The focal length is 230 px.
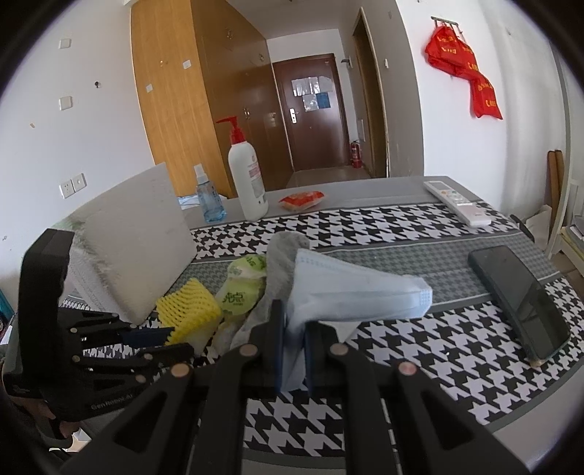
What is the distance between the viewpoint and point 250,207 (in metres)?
0.40

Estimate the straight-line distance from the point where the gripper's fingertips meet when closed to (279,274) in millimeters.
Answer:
78

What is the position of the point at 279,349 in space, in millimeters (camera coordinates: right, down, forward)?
(-5, 39, 80)

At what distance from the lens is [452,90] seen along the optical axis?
0.78 meters

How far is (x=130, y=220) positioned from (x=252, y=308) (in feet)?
0.60

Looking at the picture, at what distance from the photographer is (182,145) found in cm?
131.0

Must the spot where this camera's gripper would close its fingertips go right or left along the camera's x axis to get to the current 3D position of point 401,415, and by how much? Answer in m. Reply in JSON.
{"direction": "right", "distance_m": 0.034}

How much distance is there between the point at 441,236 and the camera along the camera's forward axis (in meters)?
0.26

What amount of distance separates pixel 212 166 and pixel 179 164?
28.0cm

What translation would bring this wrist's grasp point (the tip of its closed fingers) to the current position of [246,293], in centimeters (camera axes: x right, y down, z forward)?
(-4.0, 0.2, 5.7)

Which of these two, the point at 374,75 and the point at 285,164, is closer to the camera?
the point at 374,75

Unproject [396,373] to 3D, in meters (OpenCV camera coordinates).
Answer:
(0.036, 0.044, 0.063)

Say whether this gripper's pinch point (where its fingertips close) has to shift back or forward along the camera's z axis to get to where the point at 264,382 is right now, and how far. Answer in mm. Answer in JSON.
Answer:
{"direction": "back", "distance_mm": 63}

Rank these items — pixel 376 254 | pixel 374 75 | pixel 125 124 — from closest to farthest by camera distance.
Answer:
1. pixel 376 254
2. pixel 125 124
3. pixel 374 75

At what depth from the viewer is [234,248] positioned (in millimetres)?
341

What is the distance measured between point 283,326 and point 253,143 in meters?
2.15

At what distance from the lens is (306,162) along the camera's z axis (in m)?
3.67

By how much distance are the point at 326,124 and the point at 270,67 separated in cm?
136.4

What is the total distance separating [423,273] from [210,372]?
0.23 m

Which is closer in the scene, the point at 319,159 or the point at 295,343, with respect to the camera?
the point at 295,343

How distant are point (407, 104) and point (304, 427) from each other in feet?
5.20

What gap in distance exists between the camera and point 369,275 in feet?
0.38

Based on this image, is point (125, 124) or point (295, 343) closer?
point (295, 343)

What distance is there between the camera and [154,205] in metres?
0.25

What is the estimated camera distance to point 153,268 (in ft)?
0.82

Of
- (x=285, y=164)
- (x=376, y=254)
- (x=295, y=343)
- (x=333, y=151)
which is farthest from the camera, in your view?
(x=333, y=151)

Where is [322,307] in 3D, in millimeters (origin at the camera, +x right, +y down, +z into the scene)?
(14, 26, 98)
